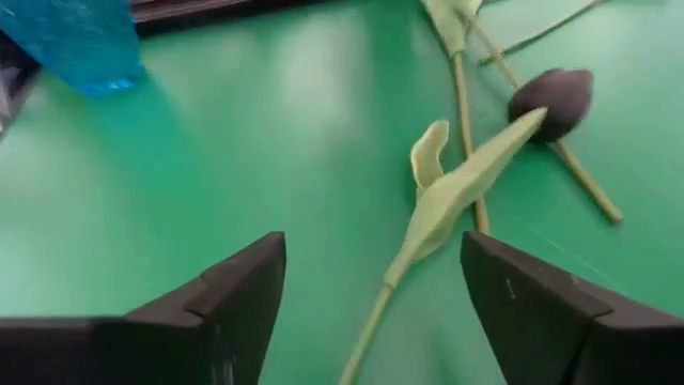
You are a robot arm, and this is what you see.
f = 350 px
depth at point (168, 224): 17 centimetres.
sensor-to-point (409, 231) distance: 15 centimetres.
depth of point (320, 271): 15 centimetres.
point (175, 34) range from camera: 33 centimetres.
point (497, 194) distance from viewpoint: 17 centimetres.
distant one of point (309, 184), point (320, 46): Point (320, 46).
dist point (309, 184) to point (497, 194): 9 centimetres.
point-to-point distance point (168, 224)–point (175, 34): 23 centimetres.
